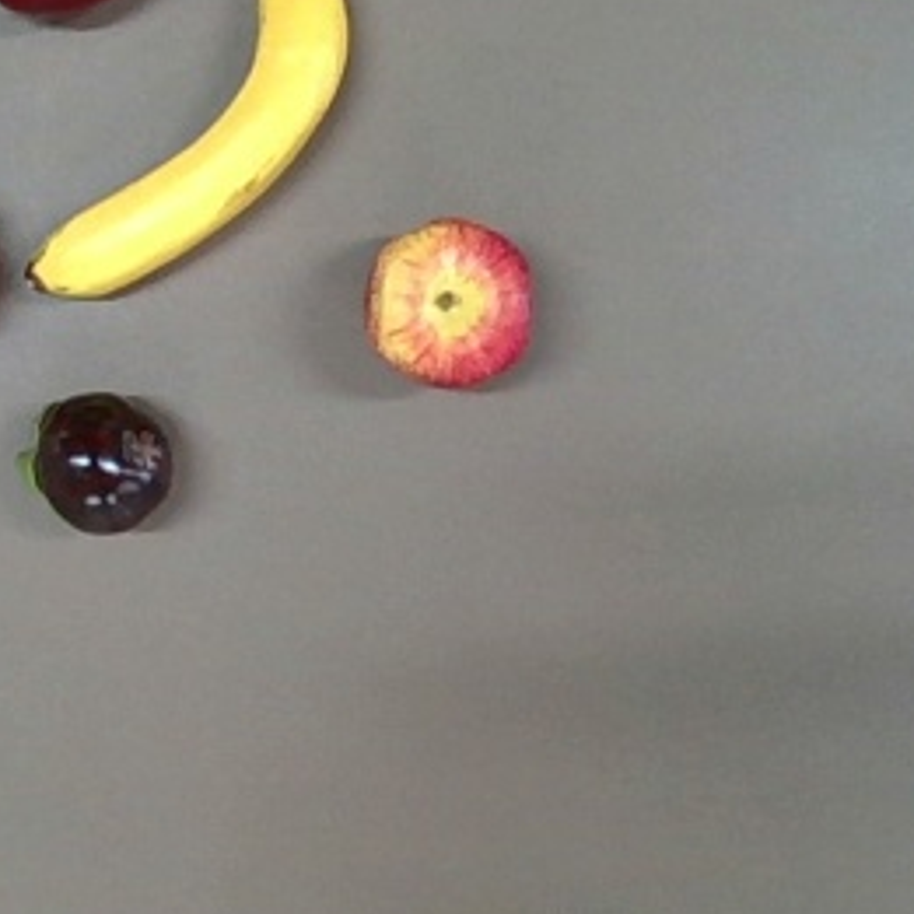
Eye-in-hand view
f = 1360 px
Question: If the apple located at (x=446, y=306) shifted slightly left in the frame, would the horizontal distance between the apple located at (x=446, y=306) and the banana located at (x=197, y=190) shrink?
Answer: yes

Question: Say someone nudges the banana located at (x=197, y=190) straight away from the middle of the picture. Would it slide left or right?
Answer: left

